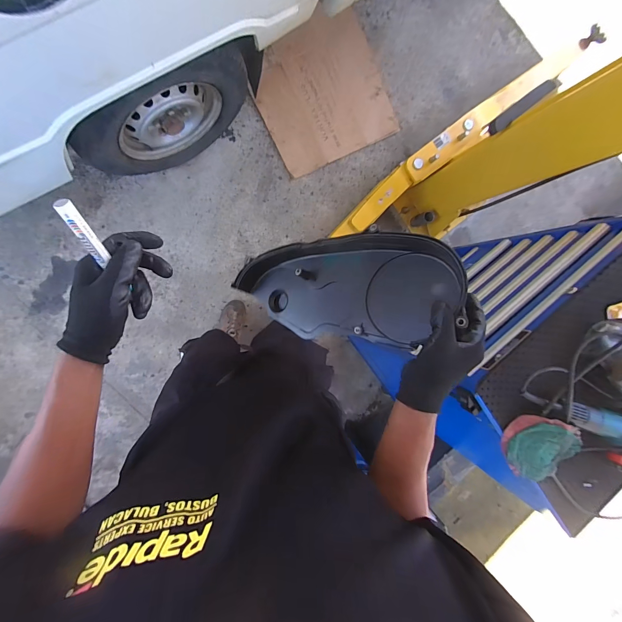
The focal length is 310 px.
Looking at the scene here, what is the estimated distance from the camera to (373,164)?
60.26 inches

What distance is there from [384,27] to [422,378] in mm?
1791

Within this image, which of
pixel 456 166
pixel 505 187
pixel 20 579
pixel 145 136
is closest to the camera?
pixel 20 579

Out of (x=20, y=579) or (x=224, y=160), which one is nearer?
(x=20, y=579)

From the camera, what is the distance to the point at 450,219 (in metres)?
1.464

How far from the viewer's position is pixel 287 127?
1.419 meters

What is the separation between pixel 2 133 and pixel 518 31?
2.275m

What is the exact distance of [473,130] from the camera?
1.341 metres

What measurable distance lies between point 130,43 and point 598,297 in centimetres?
111.2

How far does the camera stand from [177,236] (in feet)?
4.464

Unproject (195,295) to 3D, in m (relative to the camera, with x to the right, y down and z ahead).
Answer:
(-0.521, -0.073, 1.399)

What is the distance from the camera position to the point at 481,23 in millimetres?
1588

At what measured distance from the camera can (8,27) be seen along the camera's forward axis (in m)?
0.458

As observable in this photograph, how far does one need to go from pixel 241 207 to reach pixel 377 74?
2.930ft

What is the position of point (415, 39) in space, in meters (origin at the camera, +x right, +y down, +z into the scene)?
(0.513, -1.337, 1.535)

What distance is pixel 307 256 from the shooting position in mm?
606

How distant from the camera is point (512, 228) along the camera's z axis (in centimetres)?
178.0

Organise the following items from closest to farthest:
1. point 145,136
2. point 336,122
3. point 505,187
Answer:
point 145,136 < point 505,187 < point 336,122

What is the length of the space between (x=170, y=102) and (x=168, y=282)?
683mm

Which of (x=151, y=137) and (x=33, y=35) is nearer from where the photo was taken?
(x=33, y=35)

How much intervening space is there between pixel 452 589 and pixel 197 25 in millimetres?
979

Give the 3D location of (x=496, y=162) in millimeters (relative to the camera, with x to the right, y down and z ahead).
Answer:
(693, -556, 1176)

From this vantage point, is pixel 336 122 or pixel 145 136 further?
pixel 336 122
